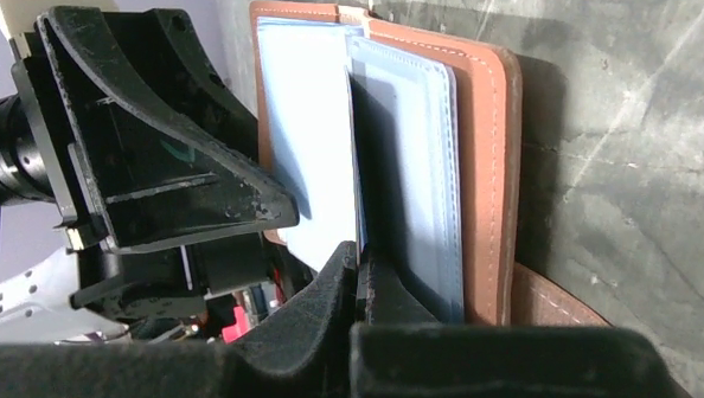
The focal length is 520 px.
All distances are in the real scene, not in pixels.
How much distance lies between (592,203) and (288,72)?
0.441ft

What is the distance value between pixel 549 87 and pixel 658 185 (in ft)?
0.080

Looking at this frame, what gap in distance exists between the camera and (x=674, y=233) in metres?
0.064

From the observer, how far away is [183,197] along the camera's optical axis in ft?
0.714

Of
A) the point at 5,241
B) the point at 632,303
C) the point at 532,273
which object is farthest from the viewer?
the point at 5,241

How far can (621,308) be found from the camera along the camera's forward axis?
7.6 centimetres

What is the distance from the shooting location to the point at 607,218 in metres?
0.075

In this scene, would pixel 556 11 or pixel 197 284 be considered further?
pixel 197 284

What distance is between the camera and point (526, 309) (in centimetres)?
10.0

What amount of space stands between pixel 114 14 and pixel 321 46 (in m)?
0.123

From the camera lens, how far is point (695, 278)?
0.062 metres

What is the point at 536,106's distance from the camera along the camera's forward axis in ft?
0.280

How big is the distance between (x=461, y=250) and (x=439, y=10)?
2.05 inches

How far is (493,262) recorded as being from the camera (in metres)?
0.096

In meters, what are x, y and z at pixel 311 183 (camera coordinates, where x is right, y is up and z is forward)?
(-0.015, 0.006, 0.193)

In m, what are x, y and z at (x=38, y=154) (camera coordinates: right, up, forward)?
(-0.140, 0.020, 0.237)

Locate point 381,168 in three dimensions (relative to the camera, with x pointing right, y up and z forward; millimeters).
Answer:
(8, 8, 137)

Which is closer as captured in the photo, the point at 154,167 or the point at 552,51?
the point at 552,51

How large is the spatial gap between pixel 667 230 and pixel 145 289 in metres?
0.391

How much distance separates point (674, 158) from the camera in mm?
61

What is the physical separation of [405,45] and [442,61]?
0.017 metres

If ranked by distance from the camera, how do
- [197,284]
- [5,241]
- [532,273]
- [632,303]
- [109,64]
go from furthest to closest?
[5,241]
[197,284]
[109,64]
[532,273]
[632,303]

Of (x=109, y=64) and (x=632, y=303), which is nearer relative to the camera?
(x=632, y=303)
